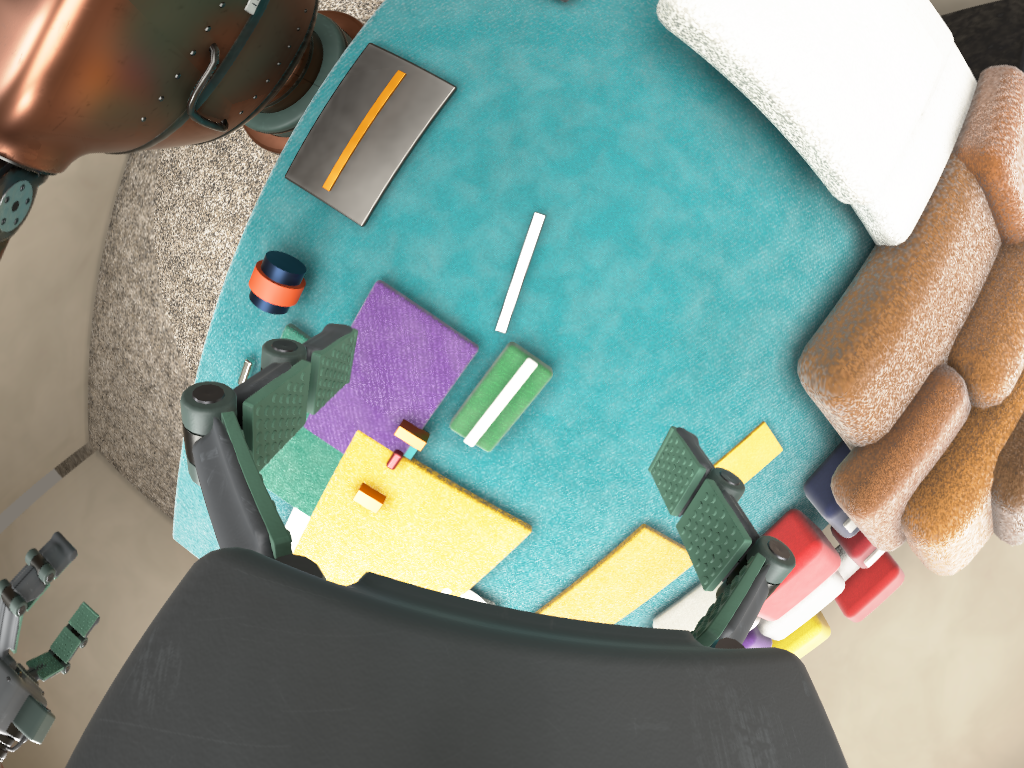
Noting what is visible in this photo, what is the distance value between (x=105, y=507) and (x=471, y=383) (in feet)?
8.72

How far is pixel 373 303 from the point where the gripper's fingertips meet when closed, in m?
0.46

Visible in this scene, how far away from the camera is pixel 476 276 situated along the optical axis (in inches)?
22.41

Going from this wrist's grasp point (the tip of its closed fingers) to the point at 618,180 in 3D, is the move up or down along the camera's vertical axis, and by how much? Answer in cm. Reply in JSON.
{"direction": "up", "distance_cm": 28.8}

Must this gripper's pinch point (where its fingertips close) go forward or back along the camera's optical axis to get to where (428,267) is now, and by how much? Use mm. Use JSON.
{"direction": "forward", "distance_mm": 395}

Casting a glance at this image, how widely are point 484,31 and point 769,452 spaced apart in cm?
83.9

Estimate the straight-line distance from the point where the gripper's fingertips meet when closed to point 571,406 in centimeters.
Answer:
48.3

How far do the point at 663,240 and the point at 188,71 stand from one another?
2.110 feet

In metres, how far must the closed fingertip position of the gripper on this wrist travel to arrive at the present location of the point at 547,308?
0.43

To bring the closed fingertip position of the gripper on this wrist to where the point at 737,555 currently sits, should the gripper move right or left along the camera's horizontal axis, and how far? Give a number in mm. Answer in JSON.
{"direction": "right", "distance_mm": 69}

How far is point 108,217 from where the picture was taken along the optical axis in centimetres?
116.6

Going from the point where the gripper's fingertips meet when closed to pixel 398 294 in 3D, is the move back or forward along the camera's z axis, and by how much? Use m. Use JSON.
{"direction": "forward", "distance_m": 0.393}

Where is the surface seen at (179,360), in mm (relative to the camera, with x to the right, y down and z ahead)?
(-1513, -107, 1456)

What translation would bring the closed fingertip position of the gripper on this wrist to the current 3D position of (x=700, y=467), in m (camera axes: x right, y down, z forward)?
(0.070, 0.023, -0.028)

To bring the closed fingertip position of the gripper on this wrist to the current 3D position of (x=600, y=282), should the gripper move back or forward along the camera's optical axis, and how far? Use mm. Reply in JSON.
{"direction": "forward", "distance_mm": 397}

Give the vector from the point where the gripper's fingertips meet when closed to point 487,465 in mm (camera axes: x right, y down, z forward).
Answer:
(-42, 129, 520)

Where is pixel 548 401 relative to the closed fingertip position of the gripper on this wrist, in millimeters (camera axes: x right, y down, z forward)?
(56, 19, 471)

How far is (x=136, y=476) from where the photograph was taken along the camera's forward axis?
1765 mm

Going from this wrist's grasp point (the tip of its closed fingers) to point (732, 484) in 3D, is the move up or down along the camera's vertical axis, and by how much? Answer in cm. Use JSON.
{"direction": "down", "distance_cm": 2.9}

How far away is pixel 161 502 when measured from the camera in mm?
1825
